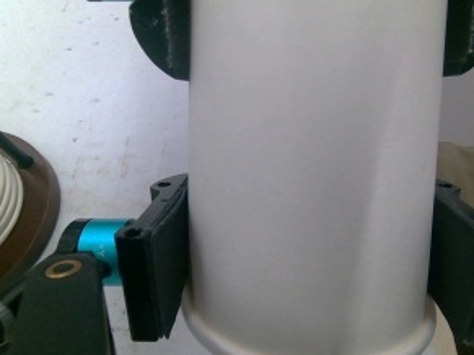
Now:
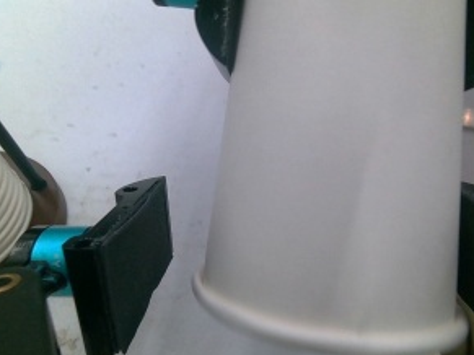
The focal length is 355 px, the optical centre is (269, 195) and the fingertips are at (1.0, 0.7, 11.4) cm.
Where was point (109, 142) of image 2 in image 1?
[93, 108]
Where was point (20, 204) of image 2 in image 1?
[9, 185]
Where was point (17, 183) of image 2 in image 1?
[4, 166]
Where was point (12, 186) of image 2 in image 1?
[0, 171]
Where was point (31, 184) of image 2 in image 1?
[17, 163]
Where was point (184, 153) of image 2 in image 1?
[171, 113]
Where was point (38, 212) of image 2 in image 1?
[29, 190]
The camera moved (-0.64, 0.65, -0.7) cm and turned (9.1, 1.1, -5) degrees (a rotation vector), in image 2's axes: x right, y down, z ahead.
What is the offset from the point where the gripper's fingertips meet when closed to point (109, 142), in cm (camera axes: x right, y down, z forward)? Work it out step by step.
Same point in image 1: (93, 108)
Lens distortion: small
With the camera's turn undone = (93, 108) rotated by (-9.1, -1.1, 5) degrees = (95, 151)
Parallax in x = 95 - 109 = -14 px
Pixels from centre = 95 - 269 = -174 px
Depth = (focal length * move right - pixels from centre * move ahead) / parallax = (355 * (-0.64) - (-174) * (-0.7)) / (-14) = (-227.2 - 121.8) / (-14) = -349 / (-14) = 24.9 cm
Right of the camera = (x - centre x) * depth / focal length = (109 - 269) * 24.9 / 355 = -11.2 cm
Down from the camera = (y - centre y) * depth / focal length = (142 - 195) * 24.9 / 355 = -3.7 cm
From the fingertips = (right, down, depth) - fingertips = (-11.2, -3.7, 24.9) - (1.0, 0.7, 11.4) = (-12.2, -4.4, 13.5) cm
Between the fingers? no
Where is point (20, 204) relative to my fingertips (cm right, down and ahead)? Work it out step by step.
Same point in image 1: (9, 185)
Lens distortion: small
With the camera's turn undone = (9, 185) rotated by (-9.1, -1.1, 5) degrees = (-3, 218)
Parallax in x = -3 - 20 = -23 px
Pixels from centre = -3 - 269 = -272 px
Depth = (focal length * move right - pixels from centre * move ahead) / parallax = (355 * (-0.64) - (-272) * (-0.7)) / (-23) = (-227.2 - 190.4) / (-23) = -417.6 / (-23) = 18.2 cm
Right of the camera = (x - centre x) * depth / focal length = (20 - 269) * 18.2 / 355 = -12.8 cm
Down from the camera = (y - centre y) * depth / focal length = (204 - 195) * 18.2 / 355 = 0.5 cm
From the fingertips = (right, down, depth) - fingertips = (-12.8, 0.5, 18.2) - (1.0, 0.7, 11.4) = (-13.8, -0.2, 6.8) cm
Between the fingers? no
